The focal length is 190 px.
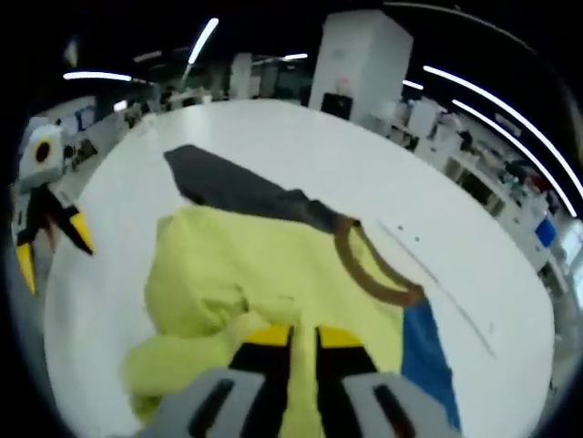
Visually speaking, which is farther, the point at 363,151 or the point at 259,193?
the point at 363,151

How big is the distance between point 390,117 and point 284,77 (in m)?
3.663

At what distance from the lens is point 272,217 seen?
0.242 meters

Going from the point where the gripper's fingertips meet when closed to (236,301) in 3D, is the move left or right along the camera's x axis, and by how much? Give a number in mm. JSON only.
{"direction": "left", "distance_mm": 63}

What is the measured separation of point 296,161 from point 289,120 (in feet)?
1.472

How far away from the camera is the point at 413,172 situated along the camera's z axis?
507 mm

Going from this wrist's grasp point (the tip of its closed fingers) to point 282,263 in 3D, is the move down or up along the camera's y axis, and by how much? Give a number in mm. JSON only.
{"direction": "up", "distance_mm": 27}

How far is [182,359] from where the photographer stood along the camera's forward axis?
10.4 cm

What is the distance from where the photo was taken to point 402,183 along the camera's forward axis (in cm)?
40.9

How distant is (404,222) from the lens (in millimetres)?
291

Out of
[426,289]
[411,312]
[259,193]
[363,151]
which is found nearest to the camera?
[411,312]

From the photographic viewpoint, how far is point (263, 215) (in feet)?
0.791

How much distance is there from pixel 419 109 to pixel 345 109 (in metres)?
0.943

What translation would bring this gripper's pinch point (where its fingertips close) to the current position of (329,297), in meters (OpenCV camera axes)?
(0.016, 0.003, 0.042)

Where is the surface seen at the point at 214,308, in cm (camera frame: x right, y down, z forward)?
(-6.9, 5.9, 13.5)

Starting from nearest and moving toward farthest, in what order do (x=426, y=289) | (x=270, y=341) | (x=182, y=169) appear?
(x=270, y=341)
(x=426, y=289)
(x=182, y=169)

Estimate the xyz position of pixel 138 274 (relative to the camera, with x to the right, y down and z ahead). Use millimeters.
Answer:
(-176, 43, 151)

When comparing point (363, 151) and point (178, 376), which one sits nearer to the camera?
point (178, 376)

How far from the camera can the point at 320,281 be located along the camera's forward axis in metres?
0.182

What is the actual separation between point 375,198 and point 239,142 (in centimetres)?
35.9

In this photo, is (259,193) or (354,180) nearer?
(259,193)

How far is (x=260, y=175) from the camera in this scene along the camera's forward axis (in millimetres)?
320

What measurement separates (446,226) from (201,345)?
44.3 cm

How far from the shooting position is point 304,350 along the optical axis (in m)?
0.132

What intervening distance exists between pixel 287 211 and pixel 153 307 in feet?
0.646

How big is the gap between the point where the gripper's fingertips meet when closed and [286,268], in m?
0.068

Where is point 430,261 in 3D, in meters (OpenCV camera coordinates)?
(0.193, 0.039, 0.233)
